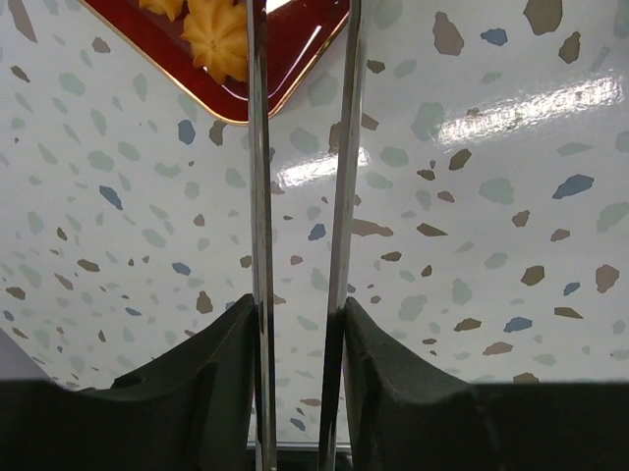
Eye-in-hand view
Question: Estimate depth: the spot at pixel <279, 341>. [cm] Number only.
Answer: 32.2

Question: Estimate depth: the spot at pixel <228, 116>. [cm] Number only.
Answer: 20.3

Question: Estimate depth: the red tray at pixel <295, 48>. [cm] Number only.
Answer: 19.3

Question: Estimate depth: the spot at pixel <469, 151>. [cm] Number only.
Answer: 20.5

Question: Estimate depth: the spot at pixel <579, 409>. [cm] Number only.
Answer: 3.2

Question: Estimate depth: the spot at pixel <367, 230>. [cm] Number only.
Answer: 24.5

